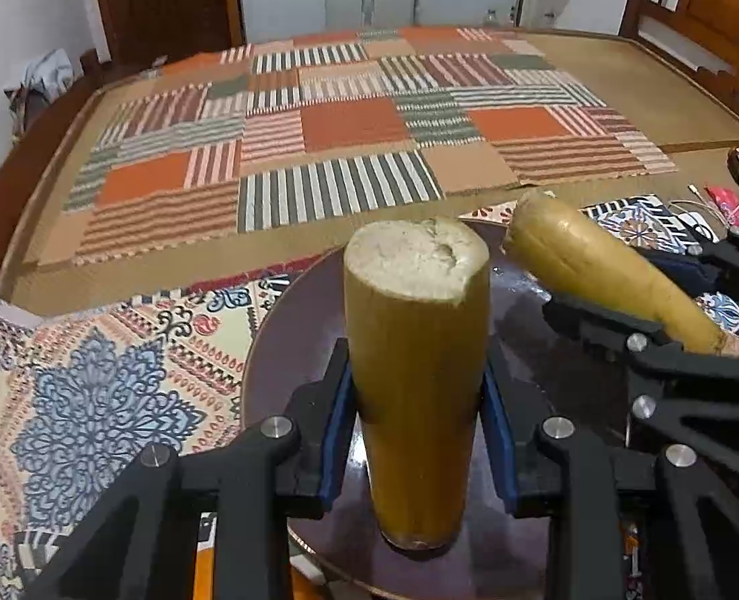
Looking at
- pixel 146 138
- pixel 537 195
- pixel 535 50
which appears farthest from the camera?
pixel 535 50

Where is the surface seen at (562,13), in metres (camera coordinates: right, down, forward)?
(0.909, -1.374, 1.473)

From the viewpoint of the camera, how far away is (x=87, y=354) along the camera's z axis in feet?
0.699

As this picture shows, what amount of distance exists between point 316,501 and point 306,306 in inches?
5.53

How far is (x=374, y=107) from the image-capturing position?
72.5 centimetres

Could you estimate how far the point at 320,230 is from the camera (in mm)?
529

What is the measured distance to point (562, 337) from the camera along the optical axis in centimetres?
19.1

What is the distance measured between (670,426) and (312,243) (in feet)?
1.535

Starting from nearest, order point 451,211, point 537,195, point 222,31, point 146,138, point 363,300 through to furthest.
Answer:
point 363,300 < point 537,195 < point 451,211 < point 146,138 < point 222,31

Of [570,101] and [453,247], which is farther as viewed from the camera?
[570,101]

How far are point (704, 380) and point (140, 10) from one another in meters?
2.821

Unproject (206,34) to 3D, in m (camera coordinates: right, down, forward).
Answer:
(-1.059, -1.558, 1.997)

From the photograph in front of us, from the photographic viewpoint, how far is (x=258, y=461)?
0.231 feet

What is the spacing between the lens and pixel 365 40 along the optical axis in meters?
0.967

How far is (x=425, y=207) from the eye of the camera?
0.548m

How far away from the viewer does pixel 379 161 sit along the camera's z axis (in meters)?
0.615

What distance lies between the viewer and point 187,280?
48.8cm

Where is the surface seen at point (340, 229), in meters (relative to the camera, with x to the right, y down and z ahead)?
(-0.038, -0.090, 0.528)

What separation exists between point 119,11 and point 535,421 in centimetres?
284.0

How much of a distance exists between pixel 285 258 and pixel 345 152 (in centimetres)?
23.4

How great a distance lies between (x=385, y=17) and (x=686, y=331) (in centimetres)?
167.2

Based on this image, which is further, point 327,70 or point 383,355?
point 327,70

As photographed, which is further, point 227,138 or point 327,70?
point 327,70
